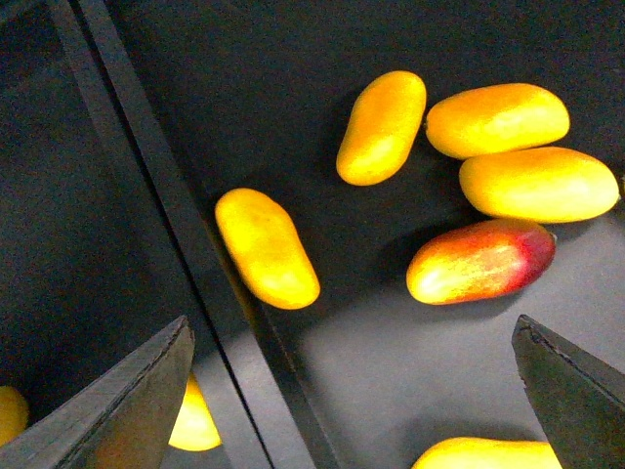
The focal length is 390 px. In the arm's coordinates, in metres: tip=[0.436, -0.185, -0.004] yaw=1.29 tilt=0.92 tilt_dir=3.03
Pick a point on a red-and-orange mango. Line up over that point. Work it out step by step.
Red-and-orange mango: pixel (480, 260)
Spot straight below the gripper: (384, 373)
Error right in the picture: about 0.077 m
Error up in the picture: about 0.078 m
Picture right, in the arm's axes = (cos(yaw), sin(yaw)) = (cos(1.29), sin(1.29)) = (0.277, 0.961)
Picture up, in the arm's axes = (-sin(yaw), cos(yaw)) = (-0.961, 0.277)
Move = error right * picture right + error up * picture up = 0.077 * (0.277, 0.961) + 0.078 * (-0.961, 0.277) = (-0.054, 0.096) m
New position = tip + move = (0.436, -0.185) + (-0.054, 0.096) = (0.382, -0.089) m
Distance to move = sqrt((-0.054)^2 + 0.096^2) = 0.110 m
Lined up already (within 0.02 m)? 0.110 >= 0.02, so no
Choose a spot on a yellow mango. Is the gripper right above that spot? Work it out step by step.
Yellow mango: pixel (266, 247)
Spot straight below the gripper: (384, 373)
Error right in the picture: about -0.092 m
Error up in the picture: about 0.097 m
Picture right, in the arm's axes = (cos(yaw), sin(yaw)) = (cos(1.29), sin(1.29)) = (0.277, 0.961)
Picture up, in the arm's axes = (-sin(yaw), cos(yaw)) = (-0.961, 0.277)
Move = error right * picture right + error up * picture up = -0.092 * (0.277, 0.961) + 0.097 * (-0.961, 0.277) = (-0.119, -0.062) m
New position = tip + move = (0.436, -0.185) + (-0.119, -0.062) = (0.317, -0.247) m
Distance to move = sqrt((-0.119)^2 + (-0.062)^2) = 0.134 m
Lined up (within 0.02 m)? 0.134 >= 0.02, so no
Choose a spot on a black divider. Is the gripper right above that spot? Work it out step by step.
Black divider: pixel (167, 195)
Spot straight below the gripper: (384, 373)
Error right in the picture: about -0.179 m
Error up in the picture: about 0.144 m
Picture right, in the arm's axes = (cos(yaw), sin(yaw)) = (cos(1.29), sin(1.29)) = (0.277, 0.961)
Picture up, in the arm's axes = (-sin(yaw), cos(yaw)) = (-0.961, 0.277)
Move = error right * picture right + error up * picture up = -0.179 * (0.277, 0.961) + 0.144 * (-0.961, 0.277) = (-0.188, -0.132) m
New position = tip + move = (0.436, -0.185) + (-0.188, -0.132) = (0.248, -0.317) m
Distance to move = sqrt((-0.188)^2 + (-0.132)^2) = 0.230 m
Lined up (within 0.02 m)? 0.230 >= 0.02, so no
